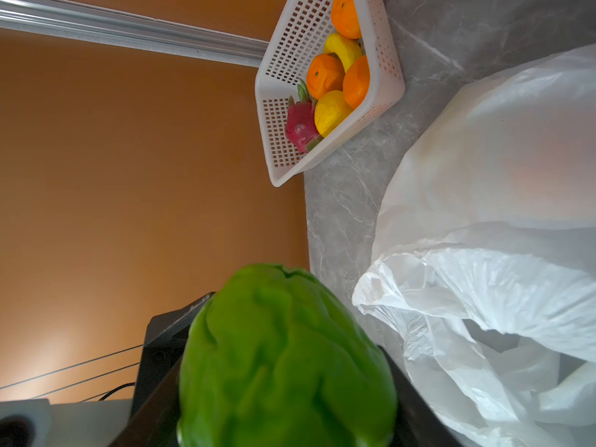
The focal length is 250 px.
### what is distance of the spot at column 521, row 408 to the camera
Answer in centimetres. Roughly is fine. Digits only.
23

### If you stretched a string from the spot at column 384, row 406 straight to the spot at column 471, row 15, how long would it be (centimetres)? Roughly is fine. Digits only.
39

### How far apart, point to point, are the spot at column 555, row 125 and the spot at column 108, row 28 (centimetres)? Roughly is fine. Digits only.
70

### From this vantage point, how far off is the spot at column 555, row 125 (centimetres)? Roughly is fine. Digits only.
19

